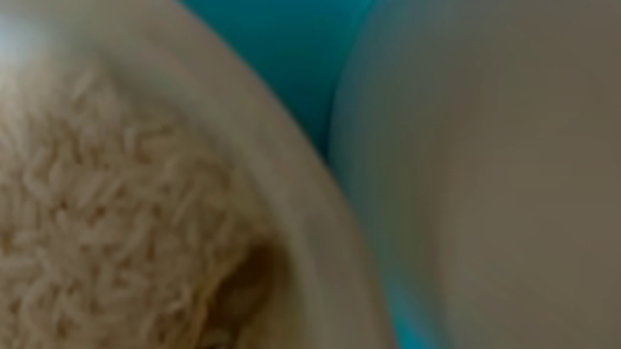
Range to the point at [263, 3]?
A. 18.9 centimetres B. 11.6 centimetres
B.
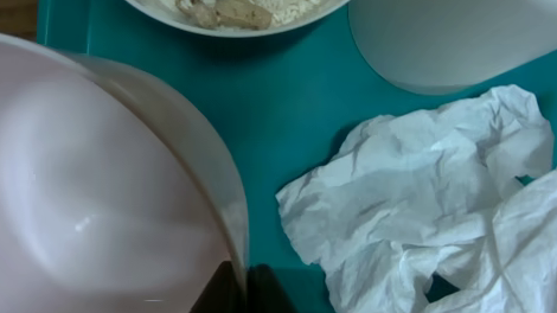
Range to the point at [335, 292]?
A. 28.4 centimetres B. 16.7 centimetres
B.
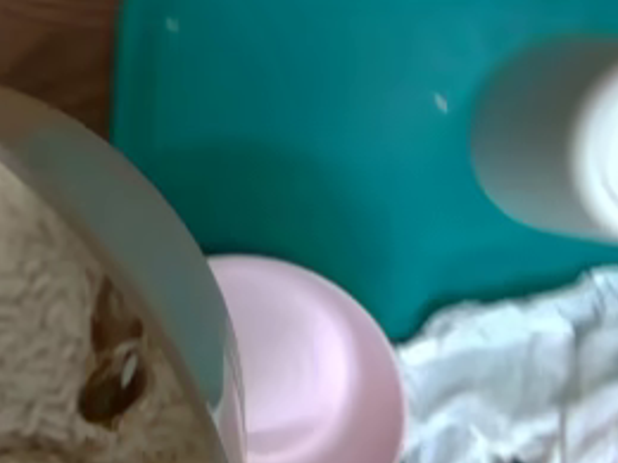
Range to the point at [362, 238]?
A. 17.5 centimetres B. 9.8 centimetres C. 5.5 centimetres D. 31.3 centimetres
D.
